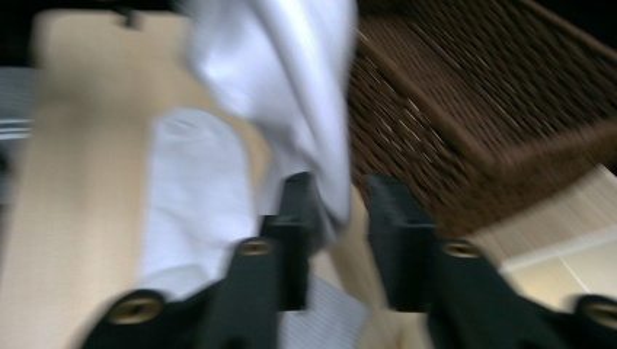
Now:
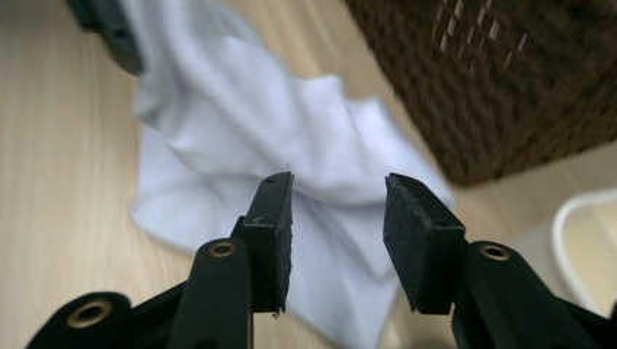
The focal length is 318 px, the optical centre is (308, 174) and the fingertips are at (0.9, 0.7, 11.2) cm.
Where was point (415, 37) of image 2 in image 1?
[366, 137]
